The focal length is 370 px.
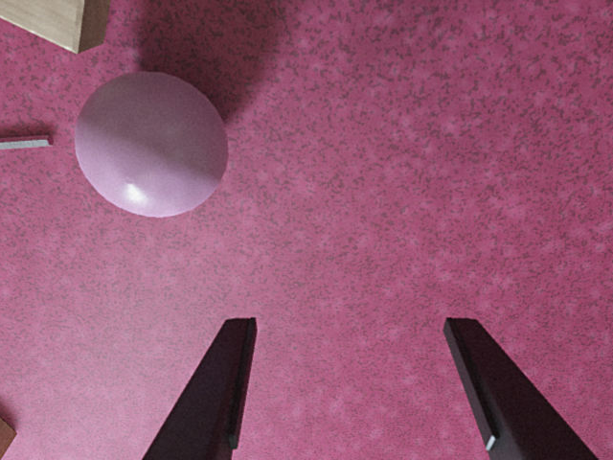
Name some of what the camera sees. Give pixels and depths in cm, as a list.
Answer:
- ball (151, 144): 8.8 cm

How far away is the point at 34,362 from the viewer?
0.667ft

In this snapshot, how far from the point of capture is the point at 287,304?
0.173m

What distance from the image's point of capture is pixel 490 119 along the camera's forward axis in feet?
0.393

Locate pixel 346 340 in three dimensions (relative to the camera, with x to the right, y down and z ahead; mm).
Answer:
(20, 56, 188)

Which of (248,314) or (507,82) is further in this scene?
(248,314)

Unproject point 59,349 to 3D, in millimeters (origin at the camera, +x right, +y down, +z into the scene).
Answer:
(-128, 62, 196)

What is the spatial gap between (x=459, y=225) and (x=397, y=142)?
45 mm

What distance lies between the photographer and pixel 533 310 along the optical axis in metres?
0.172

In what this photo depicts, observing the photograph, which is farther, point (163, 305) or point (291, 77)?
point (163, 305)

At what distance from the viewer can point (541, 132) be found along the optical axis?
122mm

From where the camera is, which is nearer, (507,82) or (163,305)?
(507,82)

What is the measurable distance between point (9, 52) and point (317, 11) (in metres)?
0.092

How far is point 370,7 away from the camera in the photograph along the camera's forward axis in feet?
0.336

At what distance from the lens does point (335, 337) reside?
7.34 inches

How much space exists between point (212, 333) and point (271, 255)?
0.060m

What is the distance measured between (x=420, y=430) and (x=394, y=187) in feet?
0.608

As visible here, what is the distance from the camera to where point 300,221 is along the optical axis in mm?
145
